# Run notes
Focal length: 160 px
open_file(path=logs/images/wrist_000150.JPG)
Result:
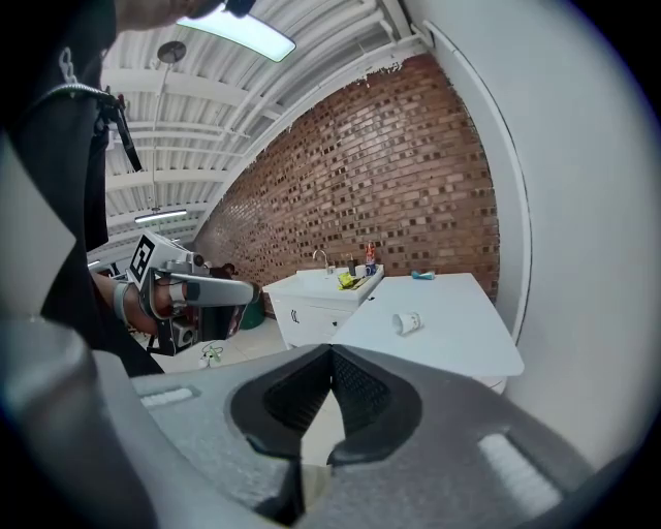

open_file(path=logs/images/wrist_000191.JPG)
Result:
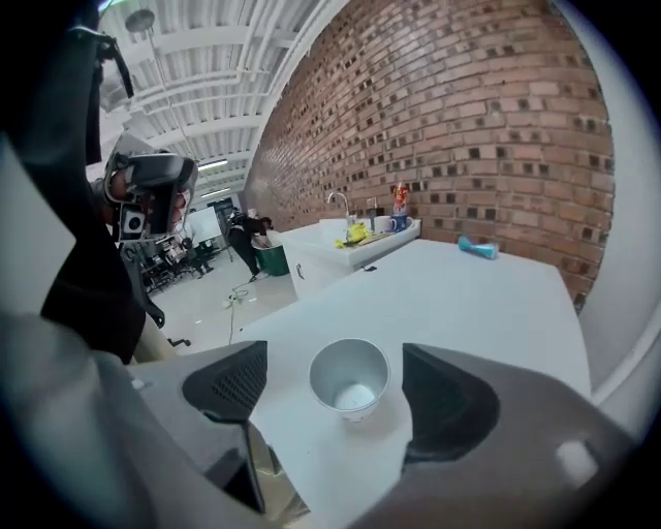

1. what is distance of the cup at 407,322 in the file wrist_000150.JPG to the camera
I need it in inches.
Roughly 17.8 inches from the viewpoint.
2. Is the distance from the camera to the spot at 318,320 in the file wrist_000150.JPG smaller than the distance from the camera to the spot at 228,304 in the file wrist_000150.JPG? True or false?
False.
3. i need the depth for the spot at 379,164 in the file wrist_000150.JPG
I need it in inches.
Looks like 40.7 inches.
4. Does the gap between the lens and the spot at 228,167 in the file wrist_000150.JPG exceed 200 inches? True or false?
False.
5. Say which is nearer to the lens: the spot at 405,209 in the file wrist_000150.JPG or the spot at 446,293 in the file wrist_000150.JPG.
The spot at 446,293 in the file wrist_000150.JPG is closer.
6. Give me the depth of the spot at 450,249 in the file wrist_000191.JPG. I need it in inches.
The depth is 20.7 inches.
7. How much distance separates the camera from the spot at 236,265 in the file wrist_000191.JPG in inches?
Looks like 134.5 inches.
